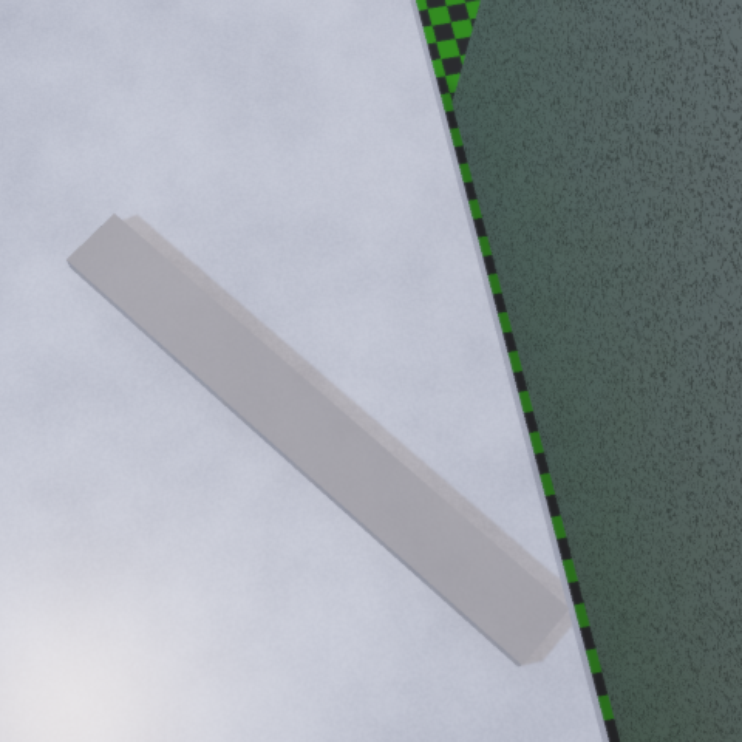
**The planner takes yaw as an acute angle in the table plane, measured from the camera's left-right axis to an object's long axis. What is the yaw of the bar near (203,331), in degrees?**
41 degrees

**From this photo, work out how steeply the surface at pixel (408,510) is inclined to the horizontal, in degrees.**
0 degrees

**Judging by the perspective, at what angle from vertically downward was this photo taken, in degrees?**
18 degrees

